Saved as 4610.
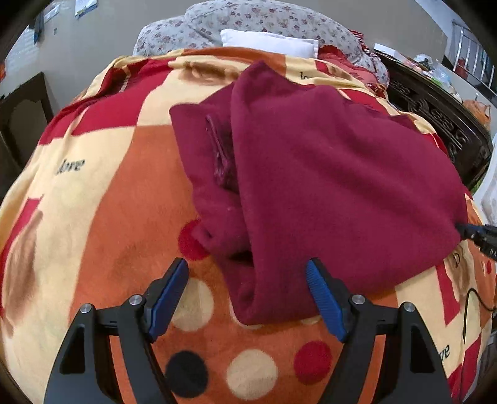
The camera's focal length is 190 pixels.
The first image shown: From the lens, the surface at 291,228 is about 11 cm away.
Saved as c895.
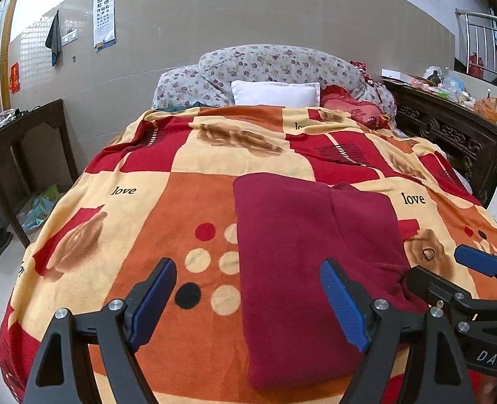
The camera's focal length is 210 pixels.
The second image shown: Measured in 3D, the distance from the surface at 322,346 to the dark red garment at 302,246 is 9 cm.
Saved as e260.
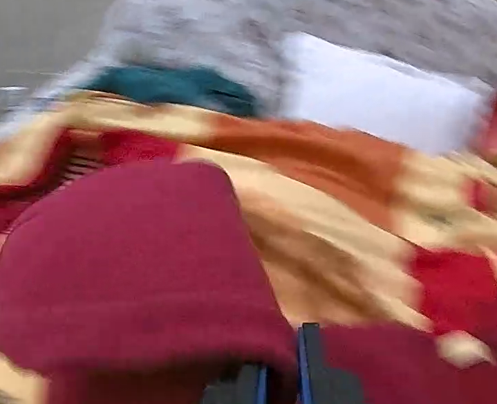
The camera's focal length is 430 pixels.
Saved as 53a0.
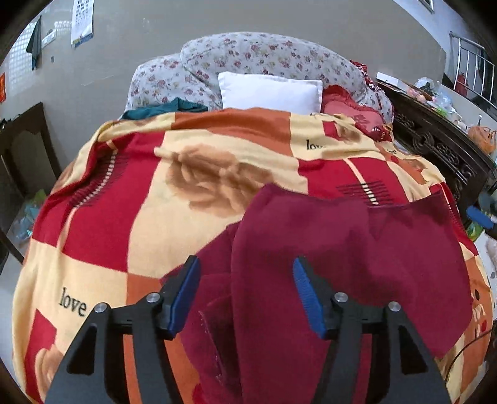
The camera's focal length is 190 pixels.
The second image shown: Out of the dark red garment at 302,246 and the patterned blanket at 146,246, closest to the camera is the dark red garment.
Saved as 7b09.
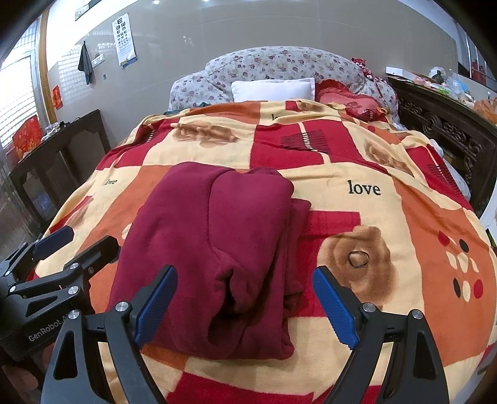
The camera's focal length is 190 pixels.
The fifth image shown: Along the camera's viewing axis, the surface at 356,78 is 70 cm out.
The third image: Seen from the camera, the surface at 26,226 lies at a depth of 16 cm.
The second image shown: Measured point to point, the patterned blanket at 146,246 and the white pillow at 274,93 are 83 cm apart.
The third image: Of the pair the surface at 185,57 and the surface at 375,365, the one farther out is the surface at 185,57.
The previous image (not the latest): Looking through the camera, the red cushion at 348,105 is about 70 cm away.
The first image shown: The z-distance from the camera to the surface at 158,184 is 15 cm.
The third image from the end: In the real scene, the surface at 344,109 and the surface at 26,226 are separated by 66 cm, point to point.
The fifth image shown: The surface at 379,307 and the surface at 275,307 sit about 12 cm from each other.
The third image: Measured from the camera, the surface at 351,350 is 27 cm away.
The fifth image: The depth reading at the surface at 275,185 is 21 cm.
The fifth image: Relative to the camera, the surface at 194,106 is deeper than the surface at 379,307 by 73 cm.
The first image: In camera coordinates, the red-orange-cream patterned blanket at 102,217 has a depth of 12 cm.
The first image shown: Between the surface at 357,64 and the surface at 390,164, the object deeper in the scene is the surface at 357,64.
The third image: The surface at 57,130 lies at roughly 42 cm from the camera.
